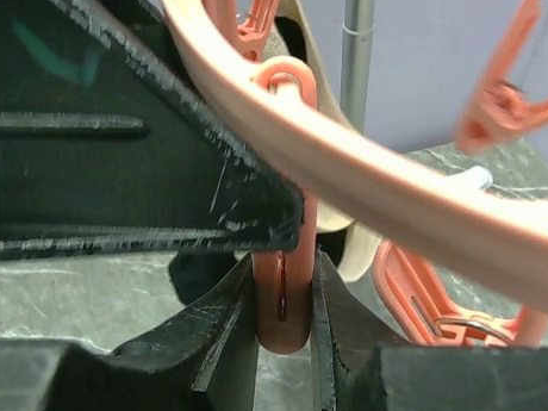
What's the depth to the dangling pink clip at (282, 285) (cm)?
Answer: 11.5 cm.
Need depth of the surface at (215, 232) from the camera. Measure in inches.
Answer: 3.7 in.
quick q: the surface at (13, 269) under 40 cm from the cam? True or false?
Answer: False.
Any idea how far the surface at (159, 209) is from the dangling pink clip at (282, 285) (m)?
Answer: 0.037 m.
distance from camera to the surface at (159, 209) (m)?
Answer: 0.094 m.
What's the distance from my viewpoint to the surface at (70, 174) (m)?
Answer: 0.092 m.
